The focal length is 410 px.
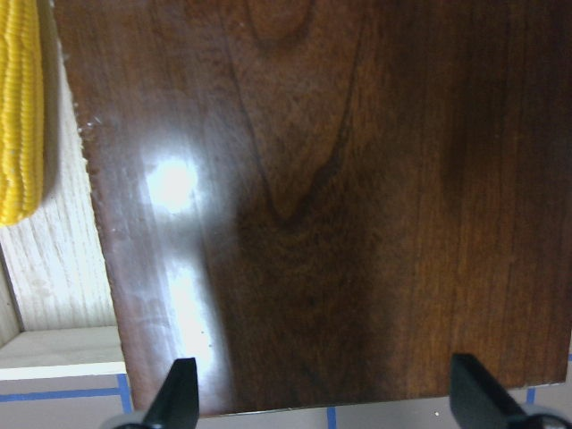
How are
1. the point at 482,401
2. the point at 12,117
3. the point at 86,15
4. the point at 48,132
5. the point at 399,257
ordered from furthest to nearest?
the point at 48,132
the point at 12,117
the point at 399,257
the point at 86,15
the point at 482,401

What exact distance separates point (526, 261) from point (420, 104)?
0.106 metres

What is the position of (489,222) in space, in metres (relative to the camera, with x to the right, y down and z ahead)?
(0.107, 0.004, 0.220)

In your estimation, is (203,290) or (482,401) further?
(203,290)

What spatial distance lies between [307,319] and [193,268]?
69mm

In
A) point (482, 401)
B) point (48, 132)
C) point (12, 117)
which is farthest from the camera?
point (48, 132)

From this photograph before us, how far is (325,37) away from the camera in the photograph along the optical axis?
0.642ft

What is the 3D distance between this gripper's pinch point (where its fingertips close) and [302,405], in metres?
0.103

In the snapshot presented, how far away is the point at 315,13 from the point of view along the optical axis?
0.193 meters

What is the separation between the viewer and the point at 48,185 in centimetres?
30.5

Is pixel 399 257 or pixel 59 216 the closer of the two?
pixel 399 257

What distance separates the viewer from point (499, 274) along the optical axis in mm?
228

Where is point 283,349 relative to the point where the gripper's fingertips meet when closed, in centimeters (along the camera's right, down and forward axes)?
(-1.5, 1.9, 7.7)

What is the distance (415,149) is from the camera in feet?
0.688

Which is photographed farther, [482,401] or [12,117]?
[12,117]

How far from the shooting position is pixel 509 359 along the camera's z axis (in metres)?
0.243

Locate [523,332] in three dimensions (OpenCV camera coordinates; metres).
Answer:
(0.135, 0.067, 0.238)

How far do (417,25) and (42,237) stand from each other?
0.295m

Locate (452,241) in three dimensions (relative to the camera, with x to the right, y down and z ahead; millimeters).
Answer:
(88, 14, 223)

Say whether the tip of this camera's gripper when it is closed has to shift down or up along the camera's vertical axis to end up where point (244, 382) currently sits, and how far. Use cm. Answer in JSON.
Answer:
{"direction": "down", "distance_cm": 3.9}

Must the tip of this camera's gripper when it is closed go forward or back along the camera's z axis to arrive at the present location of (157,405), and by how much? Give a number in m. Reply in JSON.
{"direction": "back", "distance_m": 0.046}

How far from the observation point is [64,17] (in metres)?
0.191

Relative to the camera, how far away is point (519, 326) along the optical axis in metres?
0.237

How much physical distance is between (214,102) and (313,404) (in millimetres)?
181

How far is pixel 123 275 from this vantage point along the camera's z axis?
223mm

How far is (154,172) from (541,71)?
0.197m

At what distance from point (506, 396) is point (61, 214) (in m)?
0.307
